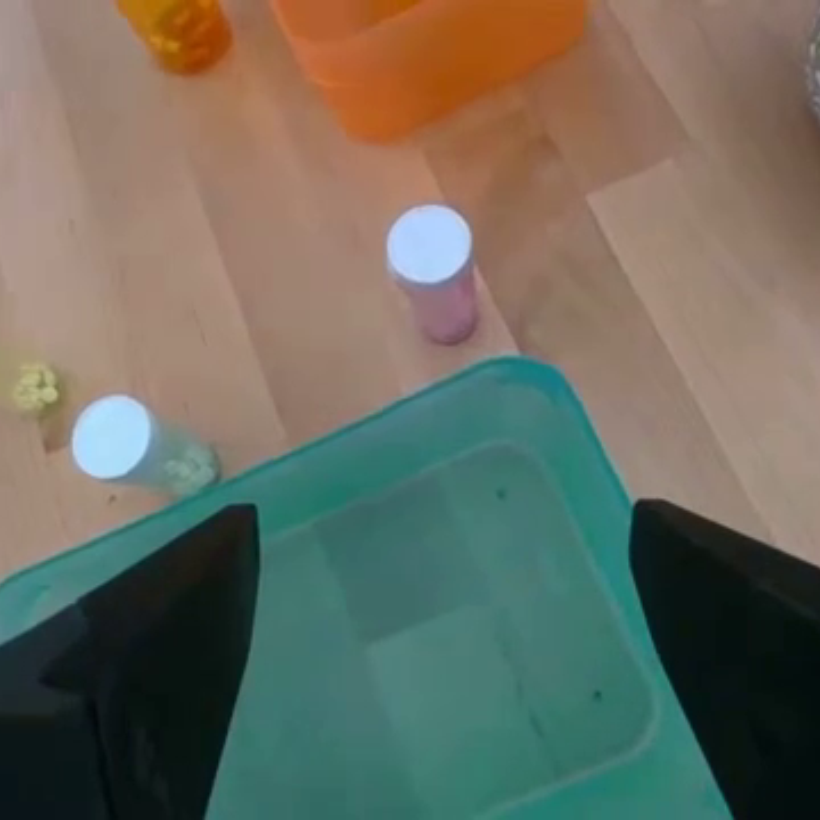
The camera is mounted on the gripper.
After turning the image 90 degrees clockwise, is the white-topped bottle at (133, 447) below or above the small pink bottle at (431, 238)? above
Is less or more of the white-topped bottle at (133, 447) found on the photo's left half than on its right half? more
